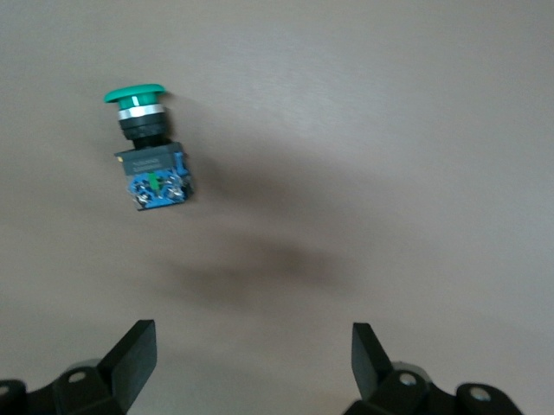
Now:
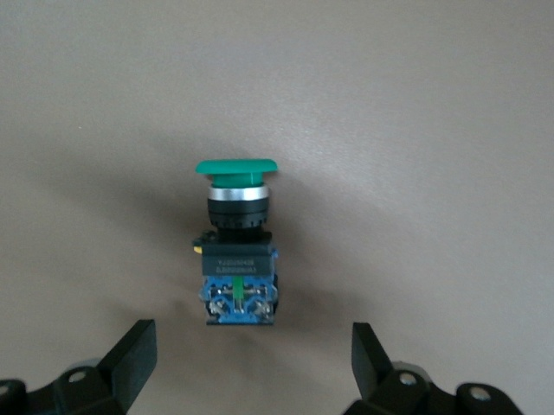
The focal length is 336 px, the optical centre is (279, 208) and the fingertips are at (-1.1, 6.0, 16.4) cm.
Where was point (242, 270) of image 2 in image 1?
[151, 167]
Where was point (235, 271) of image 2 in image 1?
[147, 169]
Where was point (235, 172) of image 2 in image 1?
[130, 94]
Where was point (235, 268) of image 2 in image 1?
[146, 166]
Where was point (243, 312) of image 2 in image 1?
[161, 198]
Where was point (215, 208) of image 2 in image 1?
[124, 125]
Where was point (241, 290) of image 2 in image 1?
[156, 183]
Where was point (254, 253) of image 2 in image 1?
[158, 153]
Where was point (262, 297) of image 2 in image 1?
[171, 185]
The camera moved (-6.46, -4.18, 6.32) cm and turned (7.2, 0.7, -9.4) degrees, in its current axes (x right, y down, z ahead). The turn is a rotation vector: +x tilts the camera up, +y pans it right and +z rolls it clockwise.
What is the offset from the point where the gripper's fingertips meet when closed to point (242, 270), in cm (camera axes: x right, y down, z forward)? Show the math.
In image 1: (151, 167)
Lens distortion: small
Corrected for the turn = (151, 167) rotated by (-7.2, -0.7, 9.4) degrees = (153, 189)
Disparity in x = 153 − 242 = -89 px
Pixels from centre = 153 − 279 = -126 px
Depth = (focal length × move right − pixels from centre × move ahead) / disparity = (336 × (-6.46) − (-126) × 6.32) / (-89) = (-2170.56 − (-796.32)) / (-89) = -1374.24 / (-89) = 15.4 cm
Right of the camera = (x − centre x) × depth / focal length = (242 − 279) × 15.4 / 336 = -1.7 cm
Down from the camera = (y − centre y) × depth / focal length = (270 − 208) × 15.4 / 336 = 2.8 cm
Offset = (right, down, depth) − fingertips = (-1.7, 2.8, 15.4) − (-1.1, 6.0, 16.4) = (-0.6, -3.2, -1.0) cm
Between the fingers? no
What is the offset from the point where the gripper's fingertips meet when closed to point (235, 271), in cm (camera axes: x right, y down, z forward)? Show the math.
In image 1: (147, 169)
Lens distortion: small
Corrected for the turn = (147, 169) rotated by (-7.2, -0.7, 9.4) degrees = (148, 190)
Disparity in x = 148 − 235 = -87 px
Pixels from centre = 148 − 279 = -131 px
Depth = (focal length × move right − pixels from centre × move ahead) / disparity = (336 × (-6.46) − (-131) × 6.32) / (-87) = (-2170.56 − (-827.92)) / (-87) = -1342.64 / (-87) = 15.4 cm
Right of the camera = (x − centre x) × depth / focal length = (235 − 279) × 15.4 / 336 = -2.0 cm
Down from the camera = (y − centre y) × depth / focal length = (271 − 208) × 15.4 / 336 = 2.9 cm
Offset = (right, down, depth) − fingertips = (-2.0, 2.9, 15.4) − (-1.1, 6.0, 16.4) = (-0.9, -3.1, -1.0) cm
Between the fingers? no
